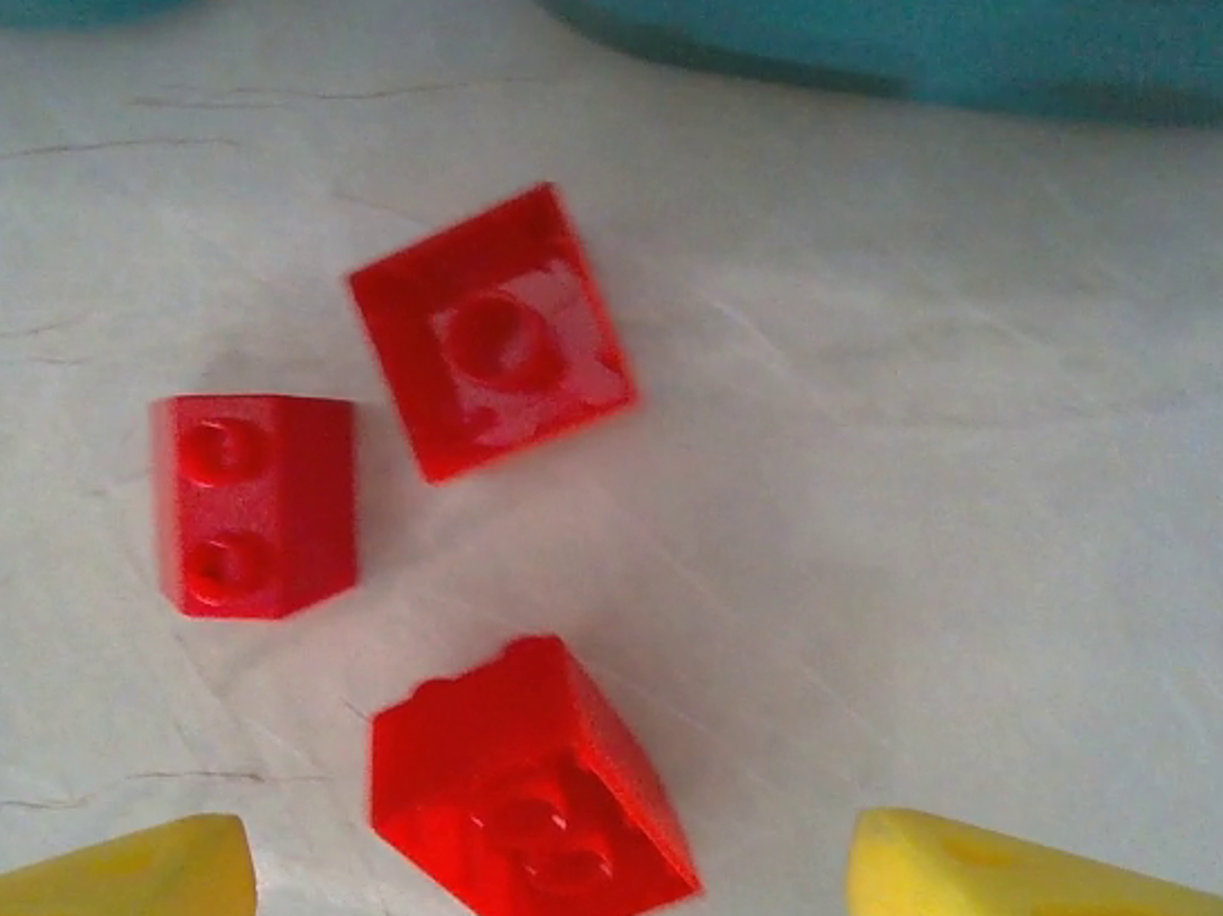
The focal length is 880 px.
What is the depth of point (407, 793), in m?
0.116
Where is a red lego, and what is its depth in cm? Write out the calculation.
Position in the image: (485, 319)
Edge pixels: (451, 230), (534, 441)
Size in pixels = √((534 - 451)² + (441 - 230)²) = 227 px
Physical size ≈ 3.1 cm
Depth = focal length × physical size / size in pixels = 880 × 3.1 / 227 = 12.0 cm
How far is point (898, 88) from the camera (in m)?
0.126
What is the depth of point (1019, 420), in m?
0.130
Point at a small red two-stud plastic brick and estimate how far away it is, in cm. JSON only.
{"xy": [510, 780], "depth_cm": 11.5}
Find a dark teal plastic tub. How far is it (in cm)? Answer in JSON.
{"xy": [1138, 52], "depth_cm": 12.0}
